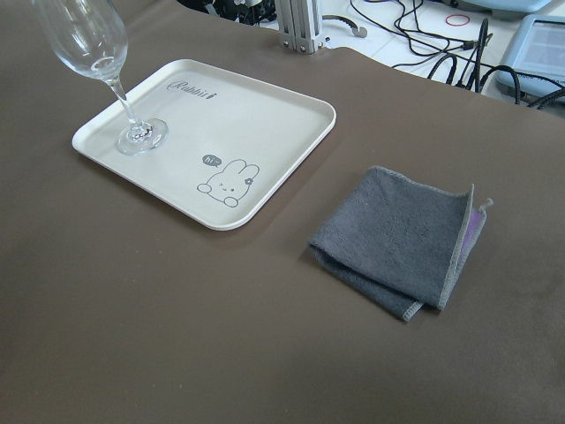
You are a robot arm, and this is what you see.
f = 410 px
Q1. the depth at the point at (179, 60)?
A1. Its depth is about 25 in.

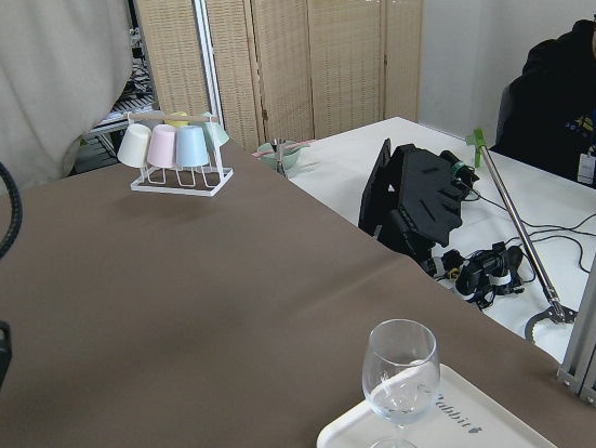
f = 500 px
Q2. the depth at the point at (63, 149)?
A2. Its depth is about 73 in.

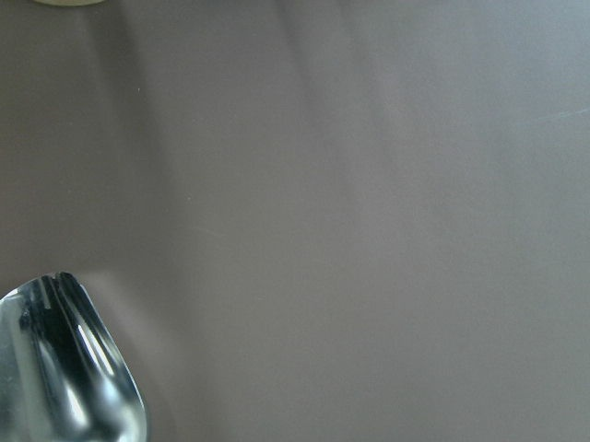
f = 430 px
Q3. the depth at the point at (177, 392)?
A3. Its depth is about 12 in.

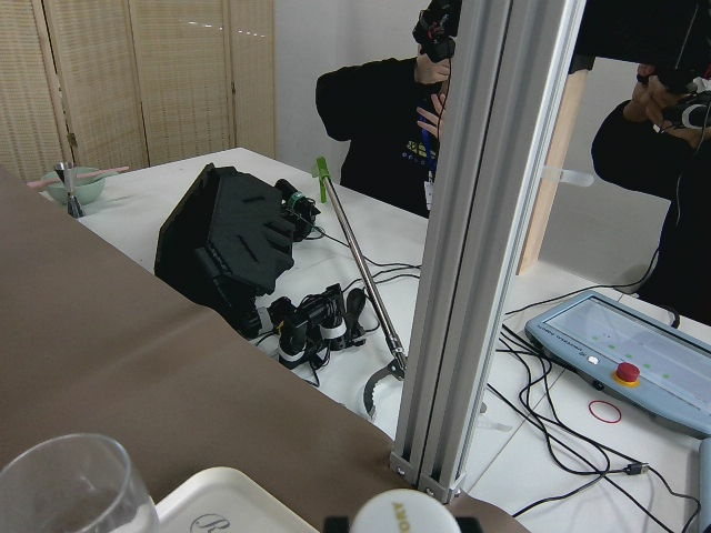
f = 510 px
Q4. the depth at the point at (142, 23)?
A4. Its depth is about 72 in.

